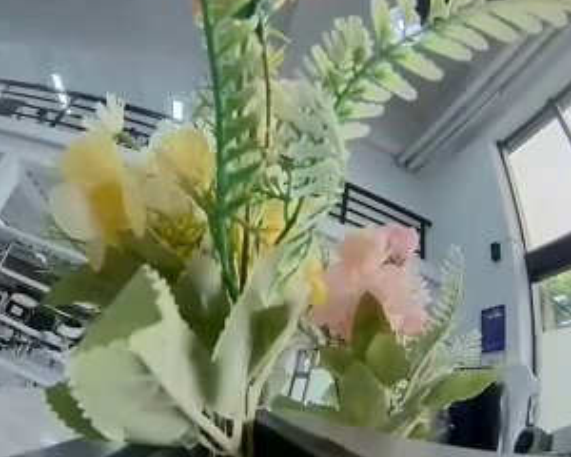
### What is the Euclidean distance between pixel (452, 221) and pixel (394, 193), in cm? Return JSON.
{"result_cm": 92.3}

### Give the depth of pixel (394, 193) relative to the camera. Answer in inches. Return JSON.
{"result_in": 166.4}

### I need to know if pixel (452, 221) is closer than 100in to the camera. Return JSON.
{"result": false}

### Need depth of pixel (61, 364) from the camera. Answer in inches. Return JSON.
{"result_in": 89.1}

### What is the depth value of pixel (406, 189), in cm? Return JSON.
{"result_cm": 433.7}

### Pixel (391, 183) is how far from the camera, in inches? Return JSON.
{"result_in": 169.3}

